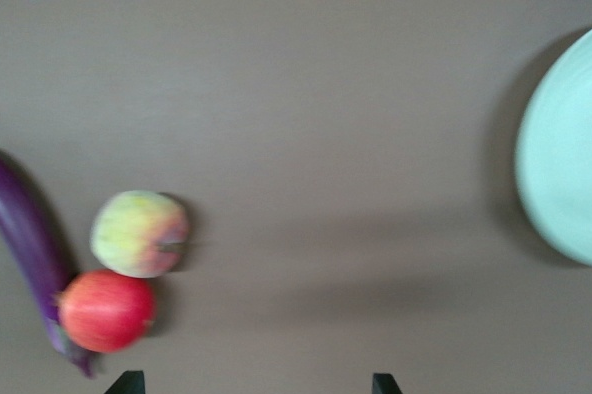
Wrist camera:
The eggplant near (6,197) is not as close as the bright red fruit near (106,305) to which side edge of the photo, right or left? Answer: Right
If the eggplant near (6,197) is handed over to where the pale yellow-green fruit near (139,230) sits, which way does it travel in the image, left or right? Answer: Right
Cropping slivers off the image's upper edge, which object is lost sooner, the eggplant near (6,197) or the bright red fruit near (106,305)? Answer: The eggplant
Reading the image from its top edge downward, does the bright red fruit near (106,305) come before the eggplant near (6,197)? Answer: No
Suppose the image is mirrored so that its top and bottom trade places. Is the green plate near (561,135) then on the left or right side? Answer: Right
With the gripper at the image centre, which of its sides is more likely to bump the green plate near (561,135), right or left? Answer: Right
